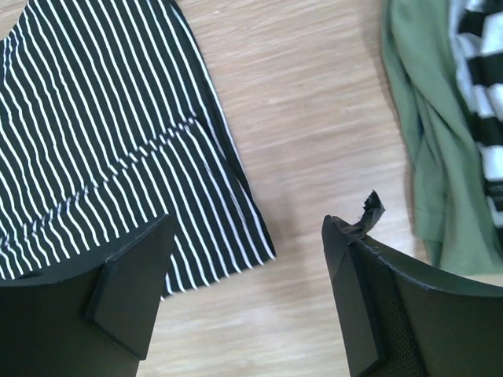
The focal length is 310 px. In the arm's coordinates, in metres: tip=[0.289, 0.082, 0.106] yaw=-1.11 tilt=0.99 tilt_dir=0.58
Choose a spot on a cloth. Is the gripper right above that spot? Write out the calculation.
Cloth: at (453, 221)
Where the gripper would land: (270, 223)
Error right in the picture: about 0.119 m
Error up in the picture: about 0.002 m
Picture right, in the arm's axes = (cos(yaw), sin(yaw)) = (cos(-1.11), sin(-1.11)) = (0.445, -0.896)
Picture up, in the arm's axes = (-sin(yaw), cos(yaw)) = (0.896, 0.445)
Move = error right * picture right + error up * picture up = 0.119 * (0.445, -0.896) + 0.002 * (0.896, 0.445) = (0.055, -0.106) m
Target = tip + move = (0.289, 0.082) + (0.055, -0.106) = (0.344, -0.024) m
Length of the move = sqrt(0.055^2 + (-0.106)^2) = 0.119 m
Lined up (within 0.02 m)? 0.119 >= 0.02, so no
